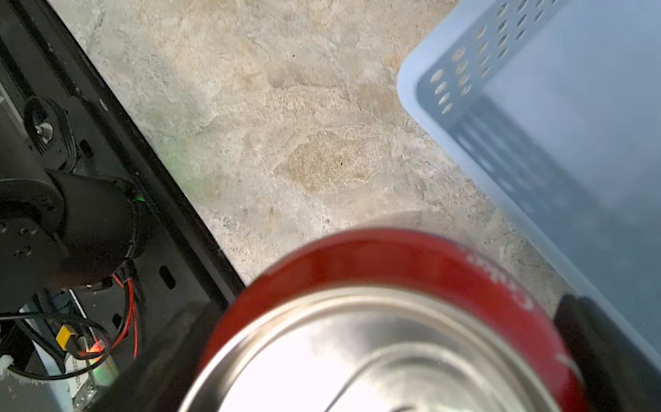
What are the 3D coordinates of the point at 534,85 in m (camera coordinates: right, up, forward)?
(0.128, 0.070, 0.269)

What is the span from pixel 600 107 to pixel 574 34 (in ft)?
0.159

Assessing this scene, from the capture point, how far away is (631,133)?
9.80 inches

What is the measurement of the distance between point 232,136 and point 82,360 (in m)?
0.158

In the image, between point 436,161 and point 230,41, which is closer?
point 436,161

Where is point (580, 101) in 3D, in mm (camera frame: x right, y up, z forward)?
(153, 59, 260)

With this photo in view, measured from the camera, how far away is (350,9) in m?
0.320

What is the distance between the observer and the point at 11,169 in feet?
0.736

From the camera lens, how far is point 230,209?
318mm

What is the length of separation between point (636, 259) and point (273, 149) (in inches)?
8.89

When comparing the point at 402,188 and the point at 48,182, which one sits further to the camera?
the point at 402,188

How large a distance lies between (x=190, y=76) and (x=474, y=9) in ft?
0.717

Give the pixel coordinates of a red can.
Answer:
(382,406)

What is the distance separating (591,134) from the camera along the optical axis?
255 mm

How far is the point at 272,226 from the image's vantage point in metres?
0.307

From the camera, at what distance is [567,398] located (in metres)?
0.069

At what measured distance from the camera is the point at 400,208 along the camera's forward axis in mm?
283

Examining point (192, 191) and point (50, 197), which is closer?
point (50, 197)
